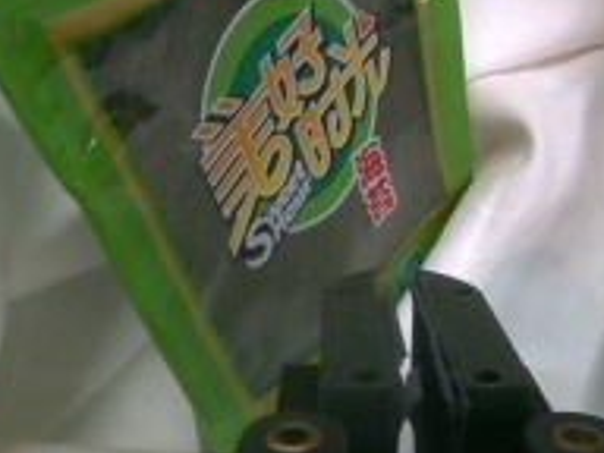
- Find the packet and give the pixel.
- [294, 111]
